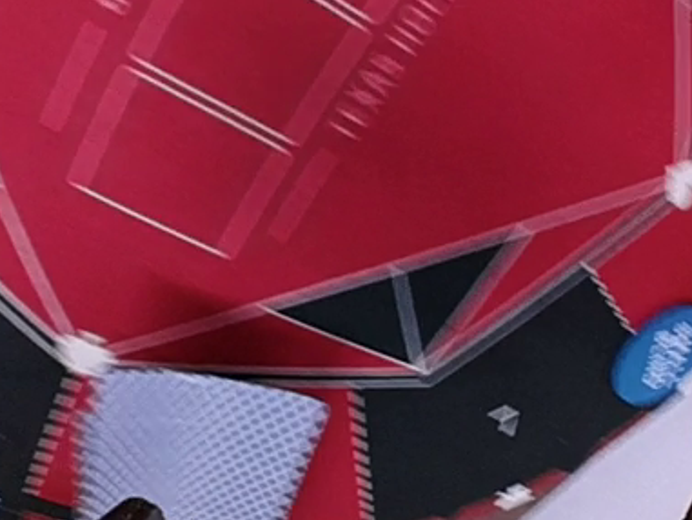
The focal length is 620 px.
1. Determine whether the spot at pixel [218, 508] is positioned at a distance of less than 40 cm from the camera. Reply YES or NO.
YES.
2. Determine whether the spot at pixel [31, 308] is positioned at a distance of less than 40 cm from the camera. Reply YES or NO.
YES.
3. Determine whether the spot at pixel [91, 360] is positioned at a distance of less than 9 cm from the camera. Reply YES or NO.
NO.
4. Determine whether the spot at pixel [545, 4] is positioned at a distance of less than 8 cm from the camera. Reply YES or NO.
NO.
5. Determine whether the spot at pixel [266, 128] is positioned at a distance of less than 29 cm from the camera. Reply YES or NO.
YES.
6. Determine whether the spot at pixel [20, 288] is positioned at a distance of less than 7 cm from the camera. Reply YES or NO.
NO.
